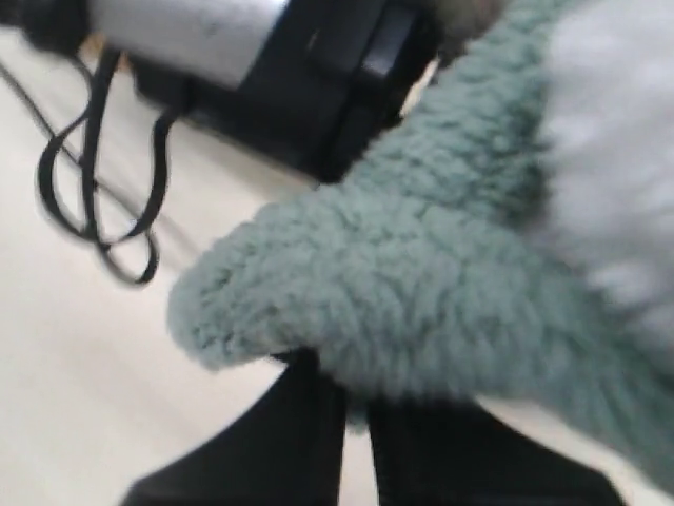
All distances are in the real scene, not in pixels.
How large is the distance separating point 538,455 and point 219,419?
0.593 ft

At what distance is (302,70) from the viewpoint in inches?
4.18

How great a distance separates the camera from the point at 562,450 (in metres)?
0.18

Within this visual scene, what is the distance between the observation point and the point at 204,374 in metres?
0.22

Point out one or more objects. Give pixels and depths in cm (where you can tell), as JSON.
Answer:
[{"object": "table", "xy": [73, 357], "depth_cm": 24.0}, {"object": "green scarf", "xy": [401, 285]}]

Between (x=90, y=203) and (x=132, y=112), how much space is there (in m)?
0.13

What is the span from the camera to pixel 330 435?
0.07 meters

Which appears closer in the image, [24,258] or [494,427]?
[494,427]

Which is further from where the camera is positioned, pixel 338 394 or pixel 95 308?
pixel 95 308

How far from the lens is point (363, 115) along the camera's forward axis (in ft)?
0.36

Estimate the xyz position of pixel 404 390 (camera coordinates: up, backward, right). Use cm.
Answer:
(-2.5, -8.1, 1.1)

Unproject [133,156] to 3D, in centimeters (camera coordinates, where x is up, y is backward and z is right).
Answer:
(3.6, -24.8, -9.6)

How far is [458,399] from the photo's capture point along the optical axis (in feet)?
0.26

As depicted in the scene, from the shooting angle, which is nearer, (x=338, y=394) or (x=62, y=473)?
(x=338, y=394)

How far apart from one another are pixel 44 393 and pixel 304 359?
20.3 cm

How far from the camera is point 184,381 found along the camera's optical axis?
225 millimetres

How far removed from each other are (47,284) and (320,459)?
0.23 m

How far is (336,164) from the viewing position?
0.12m
